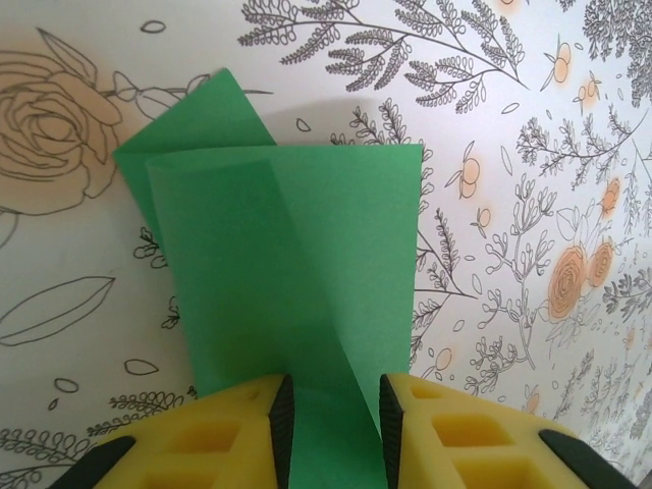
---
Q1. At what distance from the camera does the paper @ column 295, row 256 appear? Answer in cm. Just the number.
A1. 10

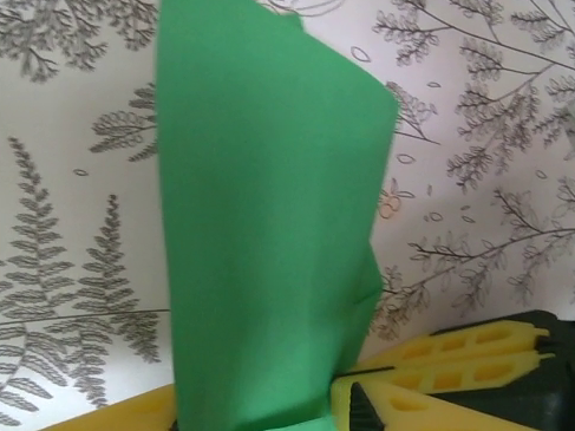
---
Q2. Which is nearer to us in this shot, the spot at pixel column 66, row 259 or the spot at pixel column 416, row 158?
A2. spot at pixel column 66, row 259

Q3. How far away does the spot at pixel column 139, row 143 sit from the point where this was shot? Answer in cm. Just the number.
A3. 13

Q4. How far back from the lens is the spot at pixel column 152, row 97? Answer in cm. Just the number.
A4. 13

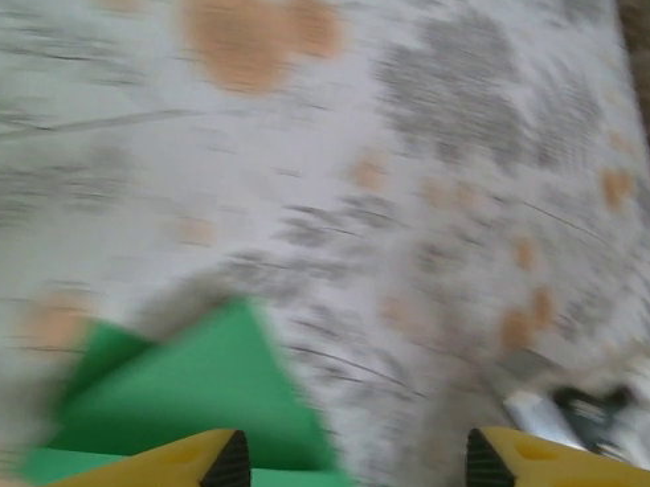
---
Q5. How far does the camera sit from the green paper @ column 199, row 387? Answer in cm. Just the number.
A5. 16

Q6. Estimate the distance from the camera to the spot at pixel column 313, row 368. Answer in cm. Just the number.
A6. 20

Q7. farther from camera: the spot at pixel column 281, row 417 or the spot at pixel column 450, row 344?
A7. spot at pixel column 450, row 344

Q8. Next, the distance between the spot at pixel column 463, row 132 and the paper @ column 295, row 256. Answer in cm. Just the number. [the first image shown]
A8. 7

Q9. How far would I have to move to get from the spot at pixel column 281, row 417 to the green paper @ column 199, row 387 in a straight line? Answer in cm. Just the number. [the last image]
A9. 3

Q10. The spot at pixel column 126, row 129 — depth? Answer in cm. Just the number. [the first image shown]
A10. 7

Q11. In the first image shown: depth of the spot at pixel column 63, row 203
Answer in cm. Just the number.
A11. 7

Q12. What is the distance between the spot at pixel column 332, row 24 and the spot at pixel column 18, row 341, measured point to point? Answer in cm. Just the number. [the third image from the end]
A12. 9

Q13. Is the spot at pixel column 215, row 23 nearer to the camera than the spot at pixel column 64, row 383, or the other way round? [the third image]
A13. spot at pixel column 64, row 383

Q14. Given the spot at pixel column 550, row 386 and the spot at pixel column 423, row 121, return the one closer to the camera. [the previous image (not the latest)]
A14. spot at pixel column 550, row 386

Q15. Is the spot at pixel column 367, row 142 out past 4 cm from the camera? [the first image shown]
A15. Yes.

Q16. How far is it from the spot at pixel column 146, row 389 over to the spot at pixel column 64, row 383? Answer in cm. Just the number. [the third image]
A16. 2

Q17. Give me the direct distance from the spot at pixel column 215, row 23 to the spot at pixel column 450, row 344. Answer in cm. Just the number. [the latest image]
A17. 18

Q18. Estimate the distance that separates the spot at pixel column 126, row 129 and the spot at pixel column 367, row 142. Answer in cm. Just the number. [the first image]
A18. 6

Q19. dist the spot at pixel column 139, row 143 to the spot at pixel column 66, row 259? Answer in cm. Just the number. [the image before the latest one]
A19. 4

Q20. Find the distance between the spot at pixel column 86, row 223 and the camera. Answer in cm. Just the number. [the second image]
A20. 12

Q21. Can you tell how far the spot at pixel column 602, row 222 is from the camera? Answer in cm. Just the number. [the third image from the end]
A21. 21

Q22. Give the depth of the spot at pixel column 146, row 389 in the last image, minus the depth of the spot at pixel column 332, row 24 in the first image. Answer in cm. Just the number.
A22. 5

